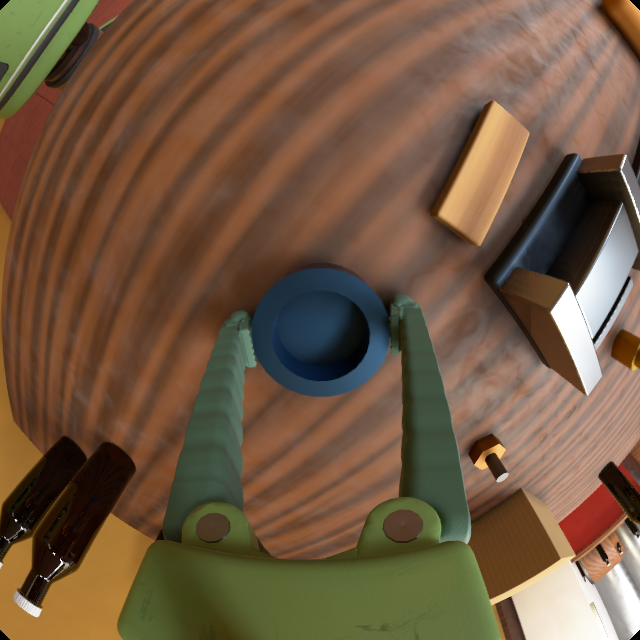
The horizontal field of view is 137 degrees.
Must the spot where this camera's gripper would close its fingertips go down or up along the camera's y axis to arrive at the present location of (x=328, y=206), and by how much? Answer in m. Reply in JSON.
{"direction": "up", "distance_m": 0.097}

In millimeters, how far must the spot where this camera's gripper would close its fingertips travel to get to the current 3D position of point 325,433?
129

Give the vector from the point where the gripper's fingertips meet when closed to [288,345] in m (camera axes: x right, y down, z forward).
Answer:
(-0.029, 0.018, 0.002)

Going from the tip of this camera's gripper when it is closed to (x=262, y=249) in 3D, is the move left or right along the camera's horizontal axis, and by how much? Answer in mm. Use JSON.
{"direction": "left", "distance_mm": 49}

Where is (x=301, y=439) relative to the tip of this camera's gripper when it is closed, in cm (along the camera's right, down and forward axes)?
(-2.2, 13.1, 4.9)

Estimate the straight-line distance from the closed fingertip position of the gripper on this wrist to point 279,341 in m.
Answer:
0.04

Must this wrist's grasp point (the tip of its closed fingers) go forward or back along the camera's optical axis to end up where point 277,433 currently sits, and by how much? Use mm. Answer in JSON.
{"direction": "forward", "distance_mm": 47}

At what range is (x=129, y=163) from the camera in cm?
18.6

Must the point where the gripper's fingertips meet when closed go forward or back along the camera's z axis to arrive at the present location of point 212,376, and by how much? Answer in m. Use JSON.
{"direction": "back", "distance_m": 0.101}

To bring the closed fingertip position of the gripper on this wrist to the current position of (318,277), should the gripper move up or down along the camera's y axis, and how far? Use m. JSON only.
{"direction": "up", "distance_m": 0.035}

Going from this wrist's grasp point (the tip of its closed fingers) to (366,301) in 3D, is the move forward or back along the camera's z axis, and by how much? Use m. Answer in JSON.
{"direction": "back", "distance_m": 0.040}

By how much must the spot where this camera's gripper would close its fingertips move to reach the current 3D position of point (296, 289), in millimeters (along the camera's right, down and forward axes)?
(-18, -26, -42)

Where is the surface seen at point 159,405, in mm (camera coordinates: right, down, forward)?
(-195, 104, 274)

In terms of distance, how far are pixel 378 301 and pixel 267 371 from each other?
0.343 feet

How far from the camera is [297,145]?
0.615 ft

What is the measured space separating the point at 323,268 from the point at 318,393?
4.09 inches

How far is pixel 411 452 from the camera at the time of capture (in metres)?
0.07

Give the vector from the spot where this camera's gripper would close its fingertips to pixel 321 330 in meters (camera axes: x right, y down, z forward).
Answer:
(0.000, 0.004, -0.003)

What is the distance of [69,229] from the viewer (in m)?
0.20

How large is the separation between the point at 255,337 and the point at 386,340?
4.01 inches
